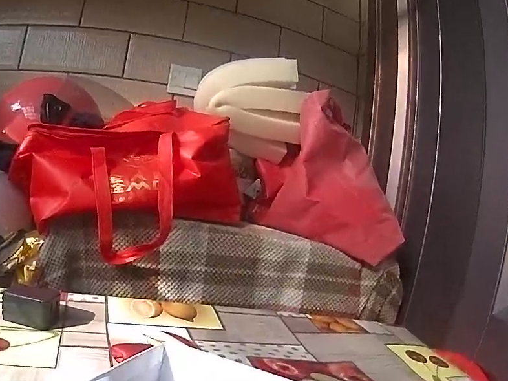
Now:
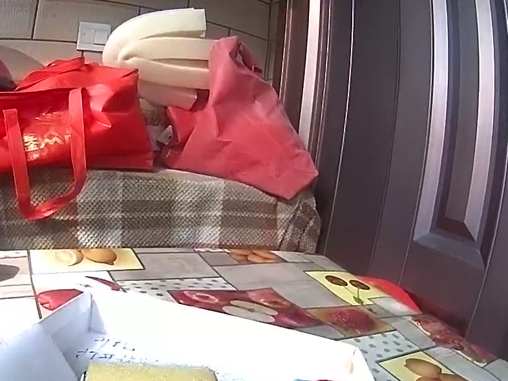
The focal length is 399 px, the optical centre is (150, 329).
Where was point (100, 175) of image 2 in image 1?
[186, 225]
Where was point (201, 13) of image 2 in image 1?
[293, 63]
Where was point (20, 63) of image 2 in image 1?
[109, 100]
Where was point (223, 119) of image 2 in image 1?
[312, 177]
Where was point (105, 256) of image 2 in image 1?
[185, 312]
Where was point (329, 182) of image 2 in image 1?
[414, 250]
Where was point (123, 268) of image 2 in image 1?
[202, 326]
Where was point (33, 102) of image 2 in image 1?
[121, 143]
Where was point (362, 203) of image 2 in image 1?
[444, 273]
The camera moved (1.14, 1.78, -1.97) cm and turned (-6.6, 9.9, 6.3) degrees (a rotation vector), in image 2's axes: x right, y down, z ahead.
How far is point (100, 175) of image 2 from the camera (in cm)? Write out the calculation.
Same point in image 1: (186, 225)
Lens distortion: too large to triangulate
Depth ≈ 67.8 cm
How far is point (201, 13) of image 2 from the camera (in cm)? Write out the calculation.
Same point in image 1: (293, 63)
Lens distortion: too large to triangulate
Depth ≈ 61.8 cm
